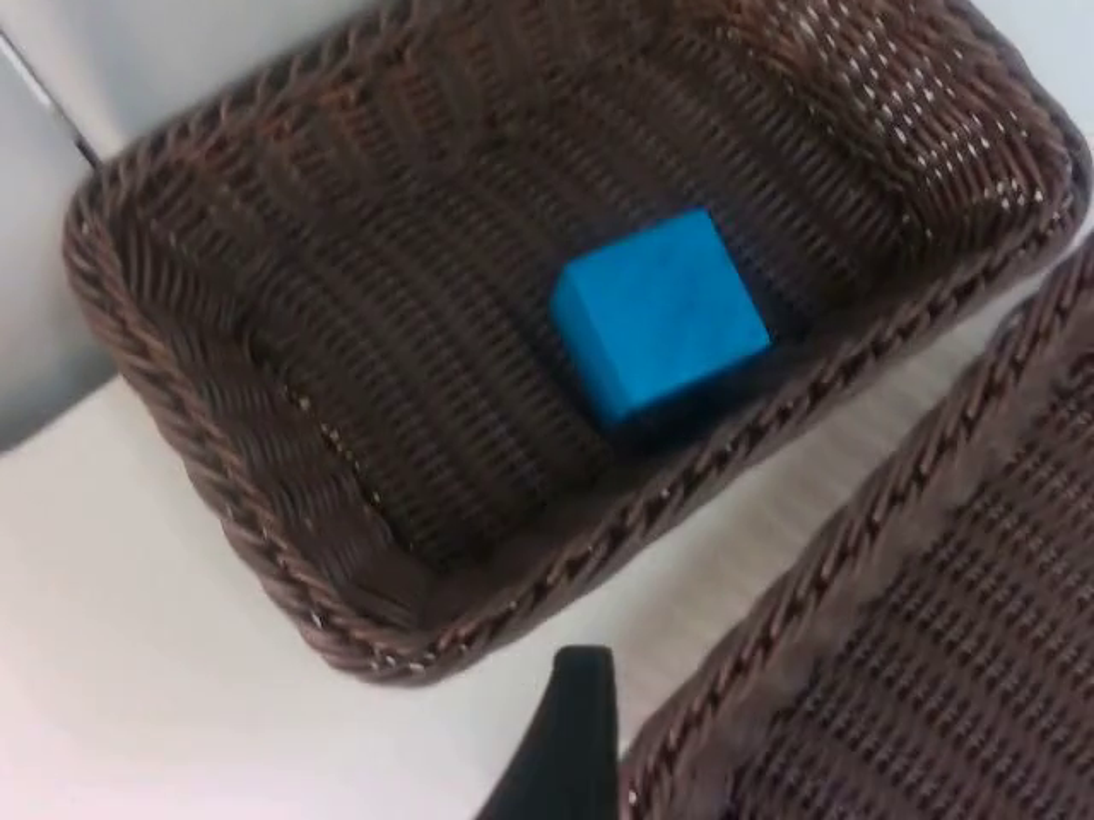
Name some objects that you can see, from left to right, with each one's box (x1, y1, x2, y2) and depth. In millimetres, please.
- brown wicker basket: [67, 0, 1089, 680]; 371 mm
- blue cube: [550, 210, 771, 427]; 318 mm
- brown wicker basket: [621, 241, 1094, 820]; 349 mm

